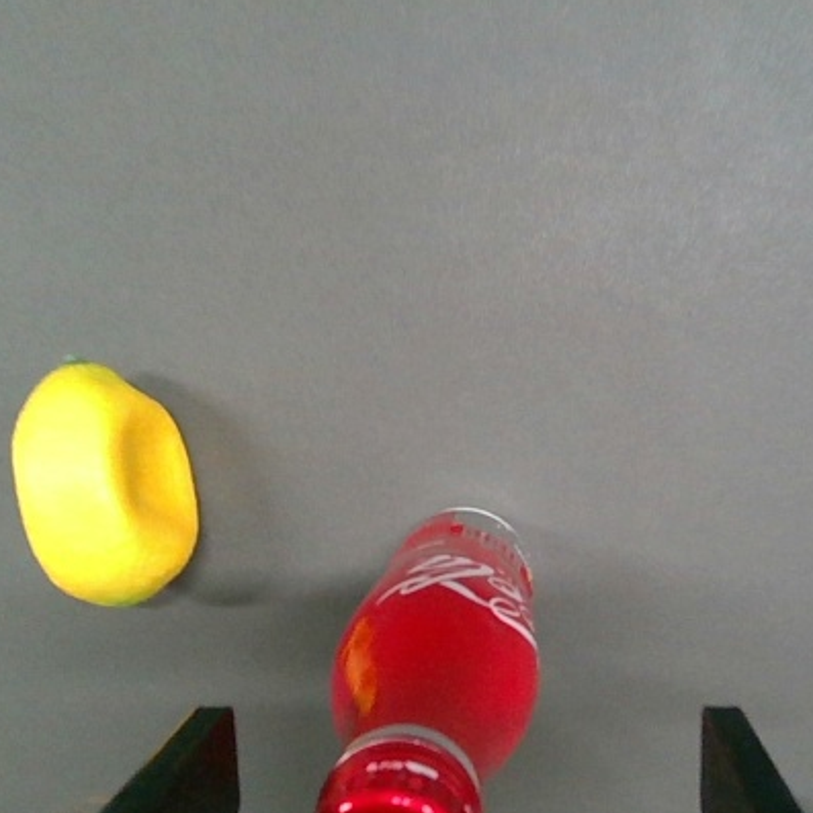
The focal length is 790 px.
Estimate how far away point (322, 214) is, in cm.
28.4
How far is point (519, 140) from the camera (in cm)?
28.3
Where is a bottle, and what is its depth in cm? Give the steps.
Position in the image: (439, 670)
Opposite edges: (332, 694), (510, 753)
Size in pixels = sqrt((510 - 332)**2 + (753 - 694)**2) = 188 px
Real size ~ 3.8 cm
Distance = focal length * real size / size in pixels = 790 * 3.8 / 188 = 16.0 cm
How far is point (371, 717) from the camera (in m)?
0.141
